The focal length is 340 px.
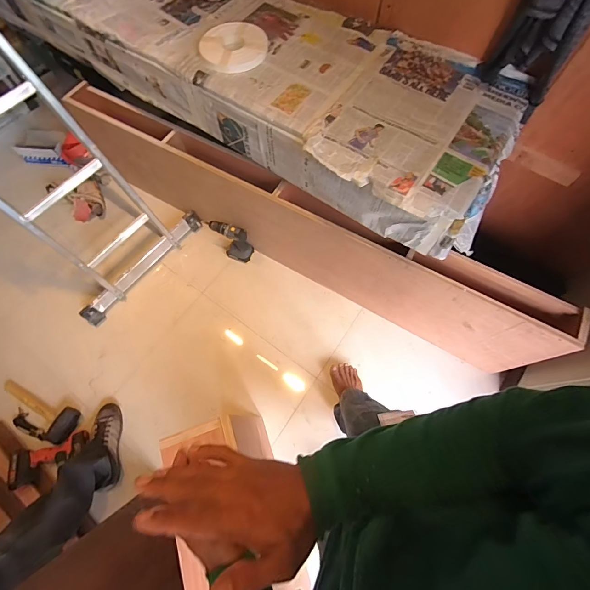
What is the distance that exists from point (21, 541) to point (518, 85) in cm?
163.5

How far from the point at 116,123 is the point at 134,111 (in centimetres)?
8.4

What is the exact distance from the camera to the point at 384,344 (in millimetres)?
1386

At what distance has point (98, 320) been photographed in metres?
1.40

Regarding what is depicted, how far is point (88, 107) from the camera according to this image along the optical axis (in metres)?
1.19

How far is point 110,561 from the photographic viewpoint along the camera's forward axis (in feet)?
2.87

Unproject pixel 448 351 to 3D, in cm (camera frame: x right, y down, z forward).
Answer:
(57.1, 20.3, 131.9)

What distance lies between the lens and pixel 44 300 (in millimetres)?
1441

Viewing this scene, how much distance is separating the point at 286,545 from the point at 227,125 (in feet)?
3.15

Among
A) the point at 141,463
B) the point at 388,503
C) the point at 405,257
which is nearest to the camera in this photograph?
the point at 388,503

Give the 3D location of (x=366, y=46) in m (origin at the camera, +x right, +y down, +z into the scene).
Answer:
(0.199, -0.693, 0.886)

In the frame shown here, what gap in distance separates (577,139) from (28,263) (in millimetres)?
2046

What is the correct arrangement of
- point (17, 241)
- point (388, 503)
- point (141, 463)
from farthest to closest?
point (17, 241) → point (141, 463) → point (388, 503)

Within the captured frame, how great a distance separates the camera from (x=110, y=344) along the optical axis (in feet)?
4.55

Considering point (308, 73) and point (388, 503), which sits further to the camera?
point (308, 73)

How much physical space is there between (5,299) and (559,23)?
6.692 feet

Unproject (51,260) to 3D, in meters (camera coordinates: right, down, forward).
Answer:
(-1.074, -0.159, 1.482)

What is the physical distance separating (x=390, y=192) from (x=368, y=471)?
0.56 metres

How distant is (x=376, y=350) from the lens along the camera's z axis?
1385 mm

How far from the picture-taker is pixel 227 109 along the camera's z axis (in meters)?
0.88

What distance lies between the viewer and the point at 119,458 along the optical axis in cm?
123.8

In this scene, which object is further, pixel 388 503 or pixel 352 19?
pixel 352 19
